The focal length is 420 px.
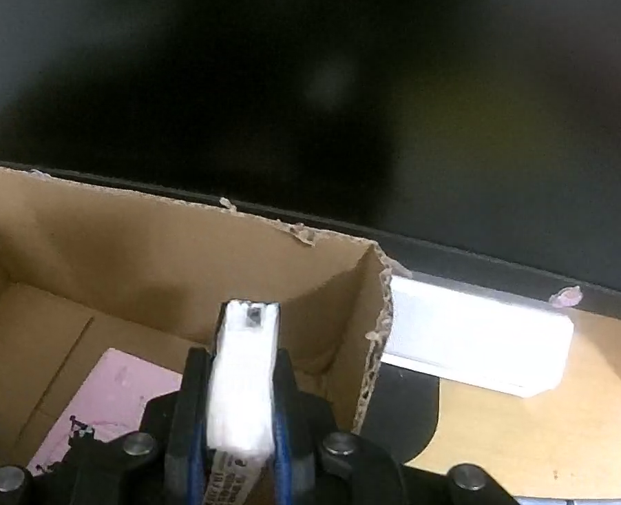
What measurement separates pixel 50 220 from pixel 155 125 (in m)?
0.084

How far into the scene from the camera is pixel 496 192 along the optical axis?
0.148 metres

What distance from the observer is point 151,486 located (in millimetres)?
64

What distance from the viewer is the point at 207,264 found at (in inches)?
7.15

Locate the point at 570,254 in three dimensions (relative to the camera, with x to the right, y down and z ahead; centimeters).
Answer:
(11.4, 0.1, 16.0)

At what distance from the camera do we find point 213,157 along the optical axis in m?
0.159

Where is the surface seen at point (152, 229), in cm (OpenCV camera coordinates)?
(-6.8, -1.0, 17.3)

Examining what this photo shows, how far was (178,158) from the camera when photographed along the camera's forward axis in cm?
16.2

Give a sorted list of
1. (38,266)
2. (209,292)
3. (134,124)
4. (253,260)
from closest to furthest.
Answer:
(134,124), (253,260), (209,292), (38,266)

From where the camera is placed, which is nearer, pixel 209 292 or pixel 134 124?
pixel 134 124

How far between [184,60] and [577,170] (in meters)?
0.146

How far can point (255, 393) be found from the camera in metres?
0.094

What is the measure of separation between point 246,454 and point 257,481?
0.015 meters

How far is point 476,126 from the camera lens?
0.131 metres

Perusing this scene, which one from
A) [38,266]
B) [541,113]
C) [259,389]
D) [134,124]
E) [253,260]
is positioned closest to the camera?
[259,389]

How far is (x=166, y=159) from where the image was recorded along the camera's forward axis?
164 millimetres

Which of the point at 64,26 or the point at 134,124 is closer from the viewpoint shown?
the point at 64,26

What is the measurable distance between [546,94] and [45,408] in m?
0.267

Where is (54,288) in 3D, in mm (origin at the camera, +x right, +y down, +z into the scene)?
(-161, 23, 234)

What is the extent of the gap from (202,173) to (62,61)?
0.075 meters

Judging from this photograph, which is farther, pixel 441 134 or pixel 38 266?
pixel 38 266

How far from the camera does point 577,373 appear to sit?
264mm

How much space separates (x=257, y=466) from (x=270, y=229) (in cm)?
9.4
